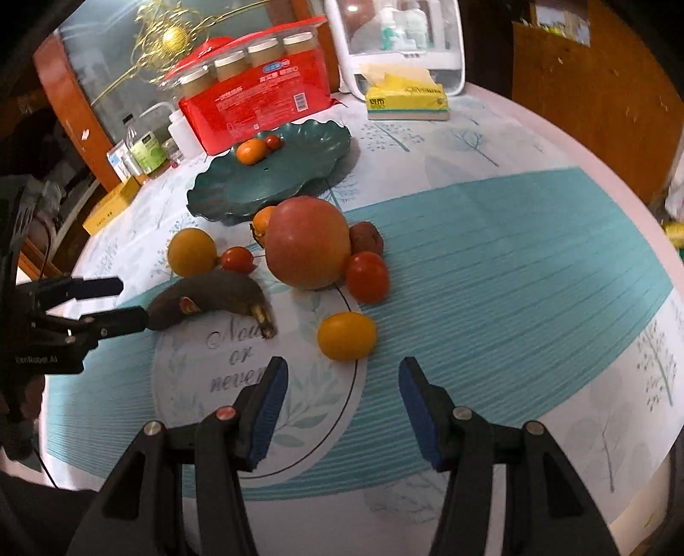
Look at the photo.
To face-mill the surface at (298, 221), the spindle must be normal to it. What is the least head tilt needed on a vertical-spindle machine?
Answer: 18°
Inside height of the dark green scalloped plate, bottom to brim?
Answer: 20 mm
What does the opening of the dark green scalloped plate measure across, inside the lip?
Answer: 222 mm
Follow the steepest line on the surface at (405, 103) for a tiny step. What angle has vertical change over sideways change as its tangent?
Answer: 84°
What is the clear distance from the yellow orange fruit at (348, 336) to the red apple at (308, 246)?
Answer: 27 mm
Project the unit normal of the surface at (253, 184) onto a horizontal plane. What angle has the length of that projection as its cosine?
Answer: 90°
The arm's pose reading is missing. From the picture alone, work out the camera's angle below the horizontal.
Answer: 54°
